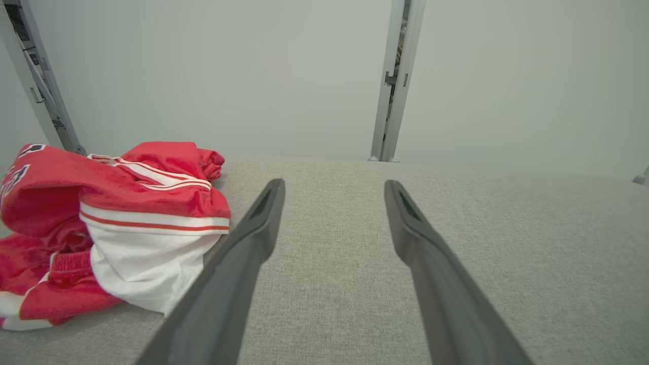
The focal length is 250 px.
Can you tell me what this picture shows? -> Two gripper fingers reach over a grey textured surface with a crumpled pile of red and white fabric on the left and pale panels behind.
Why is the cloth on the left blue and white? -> It's red and white, not blue.
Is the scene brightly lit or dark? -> Brightly and evenly lit.
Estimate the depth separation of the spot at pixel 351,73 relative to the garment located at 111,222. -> 50.4 cm
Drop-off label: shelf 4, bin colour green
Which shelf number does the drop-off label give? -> Shelf 4
